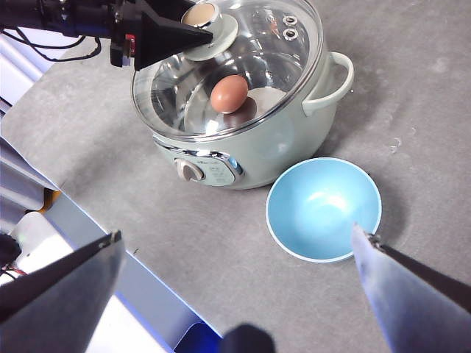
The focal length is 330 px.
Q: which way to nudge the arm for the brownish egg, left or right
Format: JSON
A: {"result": "left"}
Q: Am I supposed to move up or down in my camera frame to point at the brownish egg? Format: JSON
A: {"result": "up"}
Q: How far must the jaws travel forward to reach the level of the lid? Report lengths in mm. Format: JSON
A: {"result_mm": 386}
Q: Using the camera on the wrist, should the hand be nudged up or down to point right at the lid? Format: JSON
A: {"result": "up"}
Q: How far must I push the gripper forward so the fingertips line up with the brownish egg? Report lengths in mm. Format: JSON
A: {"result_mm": 326}
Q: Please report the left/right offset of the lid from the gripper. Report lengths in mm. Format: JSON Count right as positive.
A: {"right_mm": 46}
